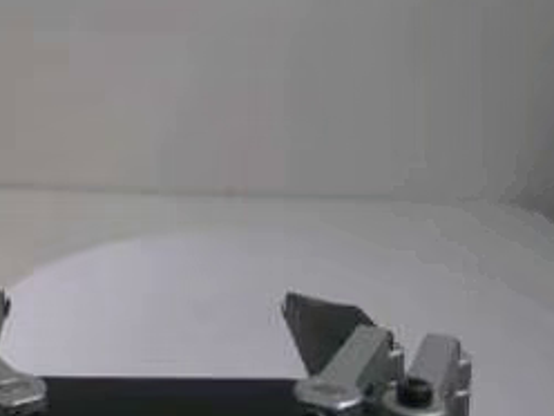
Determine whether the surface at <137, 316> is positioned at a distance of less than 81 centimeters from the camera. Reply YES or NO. YES.
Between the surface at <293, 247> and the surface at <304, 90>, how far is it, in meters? Somewhere around 0.210 meters.
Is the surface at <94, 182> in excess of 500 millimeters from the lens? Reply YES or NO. YES.
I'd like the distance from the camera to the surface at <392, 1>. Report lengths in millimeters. Roughly 691 millimeters.
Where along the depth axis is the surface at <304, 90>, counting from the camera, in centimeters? About 70.9 centimeters.
